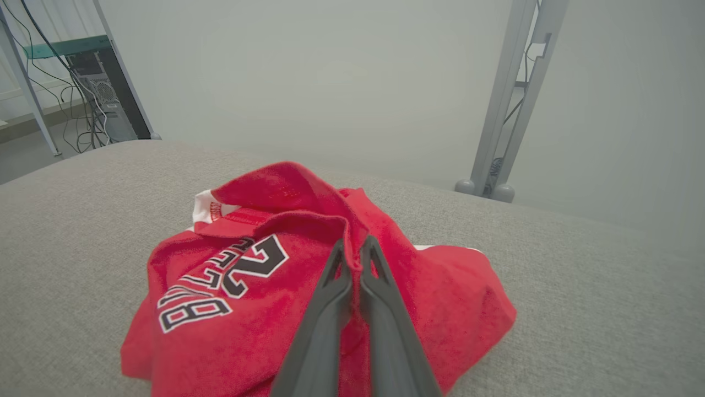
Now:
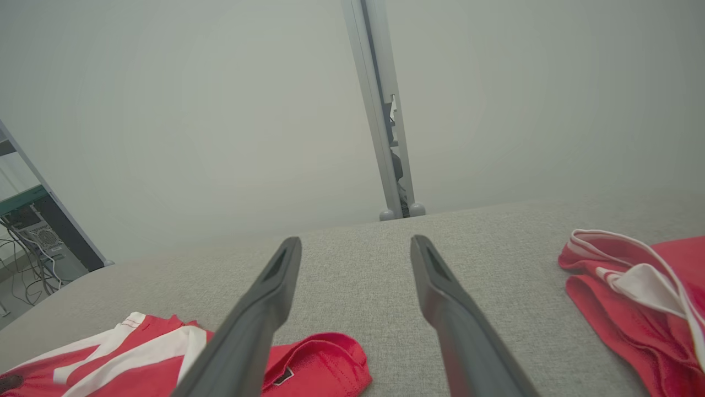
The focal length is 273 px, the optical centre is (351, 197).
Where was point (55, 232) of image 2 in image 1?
[113, 88]
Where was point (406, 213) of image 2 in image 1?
[488, 192]
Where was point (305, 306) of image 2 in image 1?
hidden
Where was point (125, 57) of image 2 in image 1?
out of view
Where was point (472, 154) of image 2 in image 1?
[613, 150]
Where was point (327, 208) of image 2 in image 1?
[398, 154]
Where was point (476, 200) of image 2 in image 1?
[584, 207]
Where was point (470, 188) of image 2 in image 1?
[584, 191]
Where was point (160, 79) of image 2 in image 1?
out of view
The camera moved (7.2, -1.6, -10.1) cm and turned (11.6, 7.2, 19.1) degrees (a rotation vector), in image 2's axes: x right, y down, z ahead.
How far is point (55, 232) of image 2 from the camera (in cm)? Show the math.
Match in image 1: (113, 88)
Lens distortion: too large to triangulate
Estimated depth ≈ 108.5 cm
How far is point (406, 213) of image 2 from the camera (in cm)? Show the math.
Match in image 1: (488, 192)
Lens distortion: small
Without the rotation = (488, 192) rotated by (-11.6, -7.2, -19.1) degrees = (448, 208)
Disparity in x = 448 - 406 = 42 px
Pixels from centre = 448 - 351 = 97 px
Depth = (focal length · move right - pixels from centre · move ahead) / disparity = (273 · 7.2 - 97 · (-10.1)) / 42 = (1965.6 - (-979.7)) / 42 = 2945.3 / 42 = 70.1 cm
